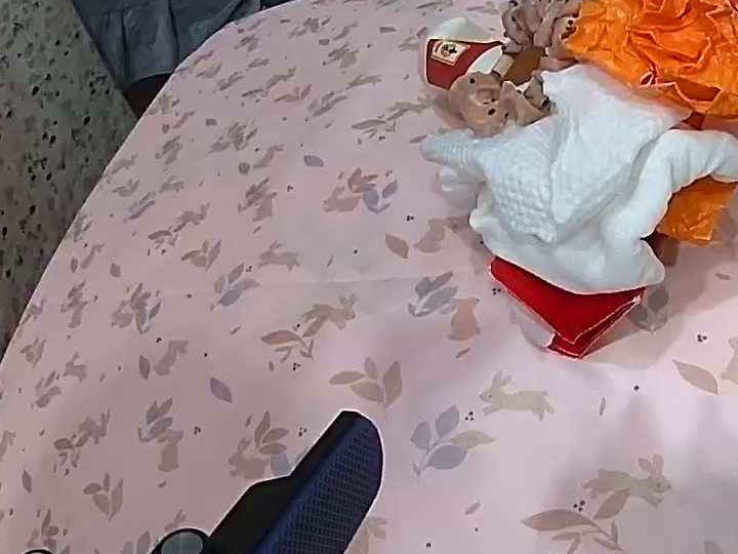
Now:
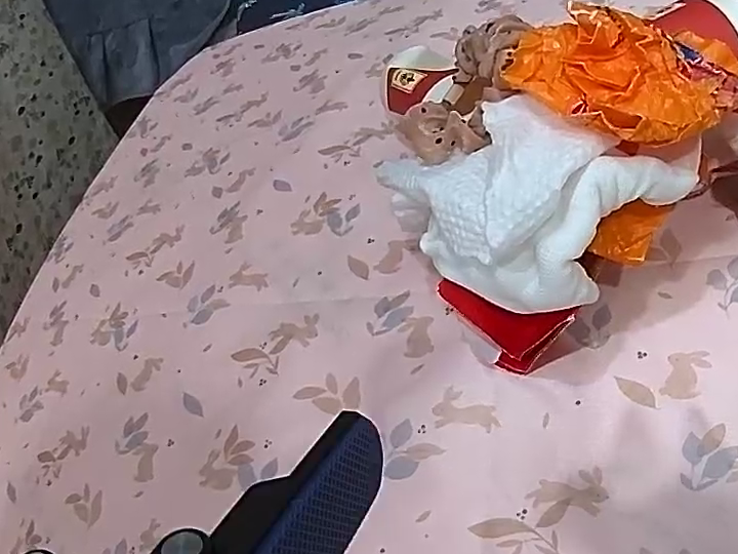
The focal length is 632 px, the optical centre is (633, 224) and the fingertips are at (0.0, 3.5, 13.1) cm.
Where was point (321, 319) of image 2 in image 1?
[358, 300]
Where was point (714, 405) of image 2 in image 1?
out of view
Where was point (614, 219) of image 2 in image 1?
[682, 195]
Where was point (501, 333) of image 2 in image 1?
[557, 315]
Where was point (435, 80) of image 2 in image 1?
[479, 52]
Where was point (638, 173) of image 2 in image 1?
[710, 148]
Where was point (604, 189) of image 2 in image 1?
[676, 164]
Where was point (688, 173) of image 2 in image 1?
out of view
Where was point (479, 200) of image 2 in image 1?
[542, 173]
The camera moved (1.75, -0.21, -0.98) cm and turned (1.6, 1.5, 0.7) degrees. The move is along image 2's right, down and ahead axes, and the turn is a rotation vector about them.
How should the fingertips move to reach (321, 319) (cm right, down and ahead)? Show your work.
Same point in image 1: (358, 300)
Lens distortion: too large to triangulate
Depth by eye ~ 28.0 cm
Right of the camera ~ -15.3 cm
Down from the camera ~ 4.6 cm
From the fingertips = (right, down, depth) - fingertips = (-15.3, 4.6, 28.0) - (0.0, 3.5, 13.1) = (-15.3, 1.1, 14.9) cm
Between the fingers? no
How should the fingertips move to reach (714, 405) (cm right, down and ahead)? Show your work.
Same point in image 1: out of view, so can't triangulate
Depth by eye ~ 23.6 cm
Right of the camera ~ 3.1 cm
Down from the camera ~ 7.0 cm
From the fingertips = (right, down, depth) - fingertips = (3.1, 7.0, 23.6) - (0.0, 3.5, 13.1) = (3.1, 3.5, 10.5) cm
Between the fingers? no
